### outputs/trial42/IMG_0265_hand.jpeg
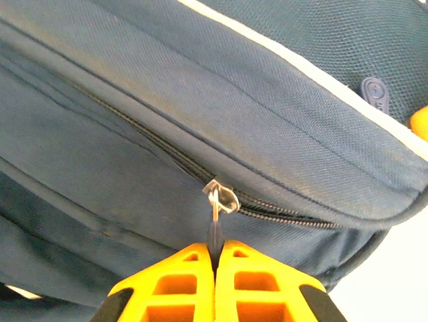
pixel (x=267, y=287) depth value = 0.07 m
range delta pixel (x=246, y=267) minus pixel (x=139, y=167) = -0.05 m
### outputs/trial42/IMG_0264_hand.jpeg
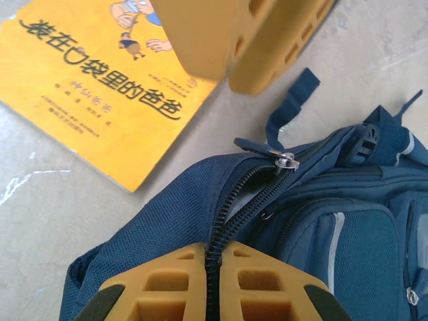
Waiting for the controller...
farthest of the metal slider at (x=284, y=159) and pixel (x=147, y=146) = pixel (x=147, y=146)
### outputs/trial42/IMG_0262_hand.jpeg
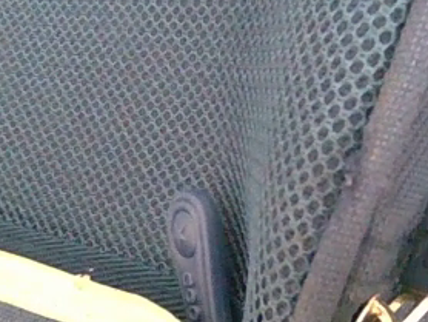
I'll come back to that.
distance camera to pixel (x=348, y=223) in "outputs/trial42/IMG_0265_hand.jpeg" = 0.10 m
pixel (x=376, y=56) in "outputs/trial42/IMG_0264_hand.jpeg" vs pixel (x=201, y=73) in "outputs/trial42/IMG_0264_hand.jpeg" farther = pixel (x=376, y=56) in "outputs/trial42/IMG_0264_hand.jpeg"
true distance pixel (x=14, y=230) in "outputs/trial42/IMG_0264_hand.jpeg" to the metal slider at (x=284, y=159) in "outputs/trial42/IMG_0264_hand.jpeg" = 0.18 m
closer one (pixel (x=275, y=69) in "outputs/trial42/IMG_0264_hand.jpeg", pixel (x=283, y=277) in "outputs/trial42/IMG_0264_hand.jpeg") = pixel (x=283, y=277) in "outputs/trial42/IMG_0264_hand.jpeg"
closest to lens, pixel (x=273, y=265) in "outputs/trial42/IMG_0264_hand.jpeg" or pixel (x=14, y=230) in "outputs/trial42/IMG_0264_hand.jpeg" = pixel (x=273, y=265) in "outputs/trial42/IMG_0264_hand.jpeg"
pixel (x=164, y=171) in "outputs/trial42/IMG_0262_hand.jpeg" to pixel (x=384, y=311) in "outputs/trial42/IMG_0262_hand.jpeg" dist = 0.05 m
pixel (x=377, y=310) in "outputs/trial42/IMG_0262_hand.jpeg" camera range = 0.09 m
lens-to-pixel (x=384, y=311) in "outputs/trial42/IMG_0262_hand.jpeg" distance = 0.09 m
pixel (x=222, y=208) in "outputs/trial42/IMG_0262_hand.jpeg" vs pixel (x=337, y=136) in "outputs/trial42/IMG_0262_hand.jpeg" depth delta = 0.03 m
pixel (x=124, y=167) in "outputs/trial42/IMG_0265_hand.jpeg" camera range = 0.12 m
